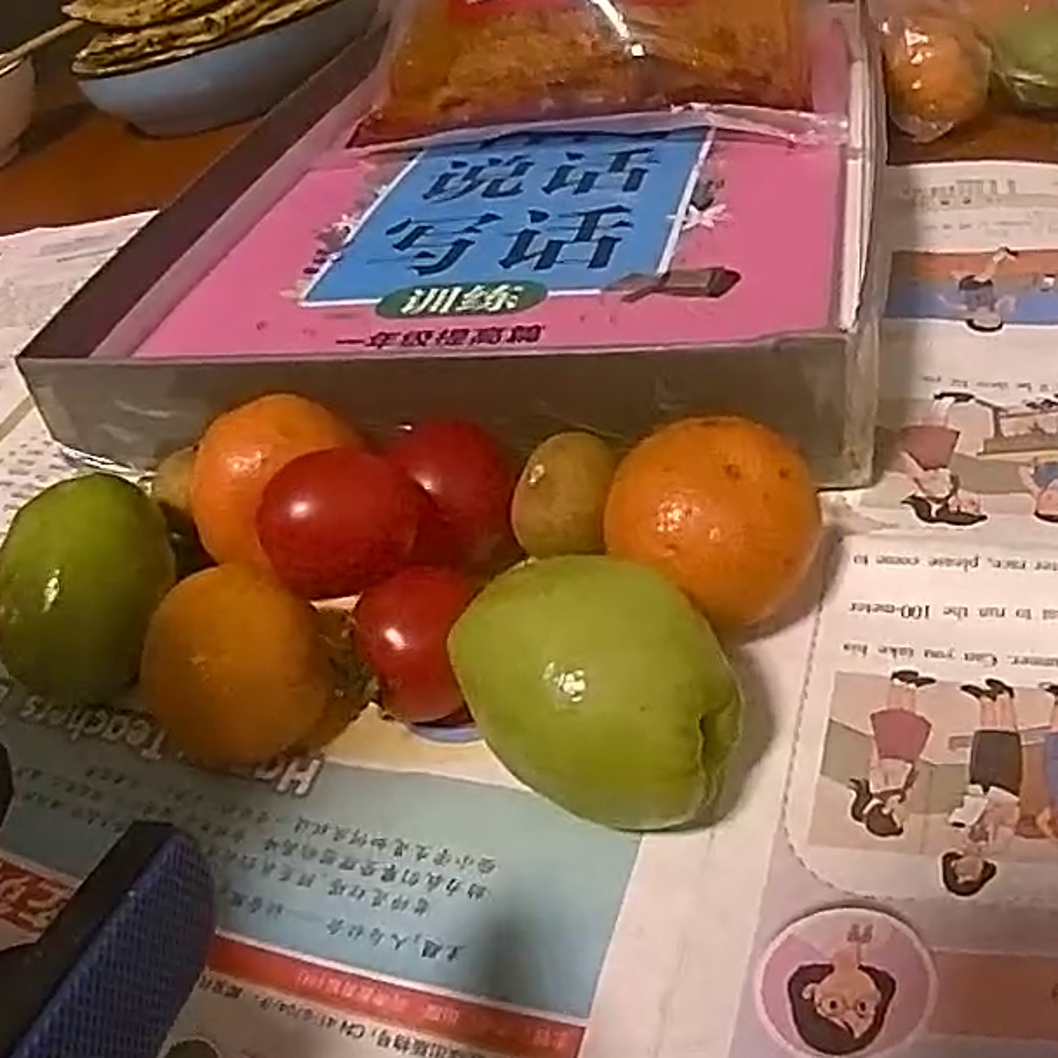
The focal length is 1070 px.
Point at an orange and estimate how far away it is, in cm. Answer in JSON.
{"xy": [709, 498], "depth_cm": 19.1}
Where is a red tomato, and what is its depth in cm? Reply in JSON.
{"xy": [341, 514], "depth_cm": 19.1}
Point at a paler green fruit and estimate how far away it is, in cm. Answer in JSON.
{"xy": [592, 679], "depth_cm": 16.2}
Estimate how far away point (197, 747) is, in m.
0.18
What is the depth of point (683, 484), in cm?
19.3
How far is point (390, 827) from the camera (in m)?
0.18
